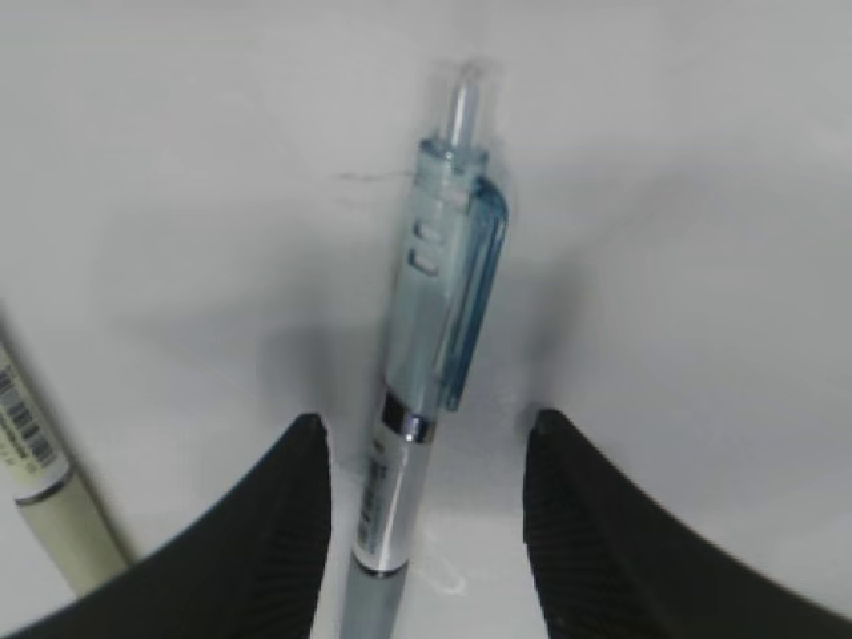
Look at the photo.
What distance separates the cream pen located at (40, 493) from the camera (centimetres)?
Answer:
approx. 12.9 cm
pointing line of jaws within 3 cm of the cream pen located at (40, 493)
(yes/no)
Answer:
no
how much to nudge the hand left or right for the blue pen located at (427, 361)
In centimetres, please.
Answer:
right by 0.1 cm
